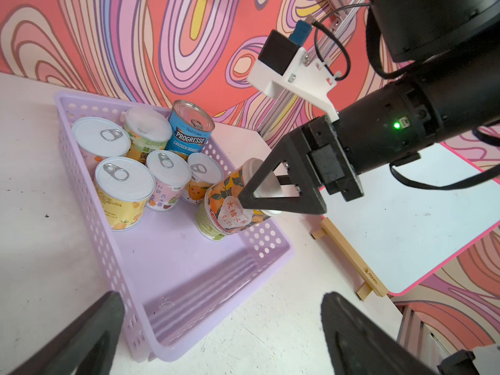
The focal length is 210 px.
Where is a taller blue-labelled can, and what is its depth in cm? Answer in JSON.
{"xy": [192, 123], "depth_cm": 37.2}
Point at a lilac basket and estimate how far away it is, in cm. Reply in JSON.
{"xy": [183, 278], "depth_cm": 29.5}
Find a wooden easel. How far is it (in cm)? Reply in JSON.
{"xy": [371, 285], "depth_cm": 47.0}
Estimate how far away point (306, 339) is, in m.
0.34
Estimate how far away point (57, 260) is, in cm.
23.3
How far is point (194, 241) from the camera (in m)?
0.34
